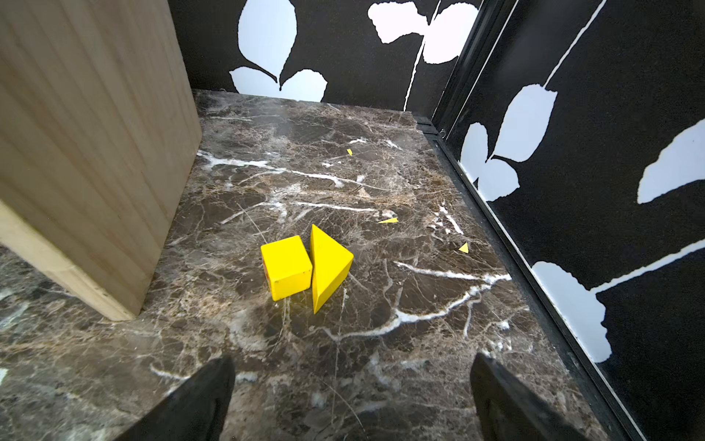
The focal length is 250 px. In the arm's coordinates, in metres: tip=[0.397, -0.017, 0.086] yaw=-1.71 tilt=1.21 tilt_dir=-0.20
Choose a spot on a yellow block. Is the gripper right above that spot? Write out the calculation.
Yellow block: pixel (287, 262)
Going straight down, the gripper lands at: (330, 405)
Error right in the picture ≈ -0.037 m
Error up in the picture ≈ 0.071 m
Picture right, in the arm's axes = (cos(yaw), sin(yaw)) = (cos(-1.71), sin(-1.71)) = (-0.139, -0.990)
Picture up, in the arm's axes = (-sin(yaw), cos(yaw)) = (0.990, -0.139)
Move = error right × picture right + error up × picture up = -0.037 × (-0.139, -0.990) + 0.071 × (0.990, -0.139) = (0.075, 0.027) m
Goal = tip + move = (0.397, -0.017) + (0.075, 0.027) = (0.472, 0.010) m
Length of the move = √(0.075² + 0.027²) = 0.080 m
Lined up (within 0.02 m)? 0.080 ≥ 0.02, so no
